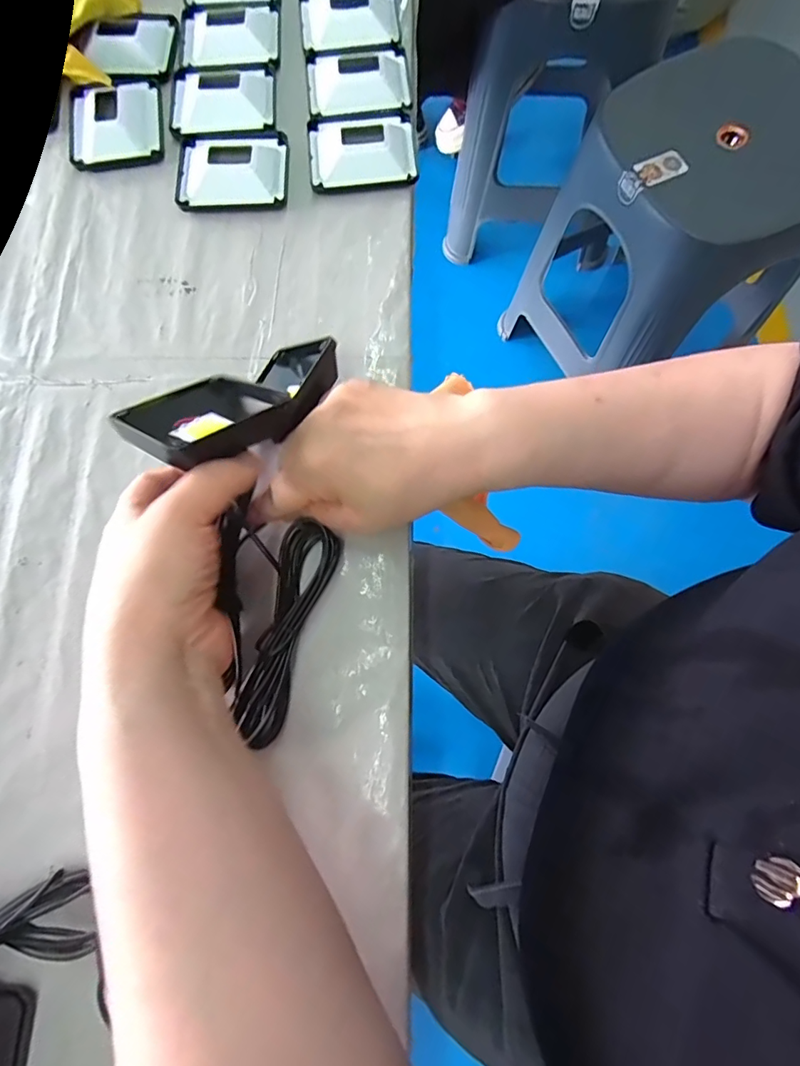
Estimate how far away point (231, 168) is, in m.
0.35
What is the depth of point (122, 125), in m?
0.35
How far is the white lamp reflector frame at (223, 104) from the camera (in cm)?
36.7
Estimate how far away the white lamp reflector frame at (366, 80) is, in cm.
37.2
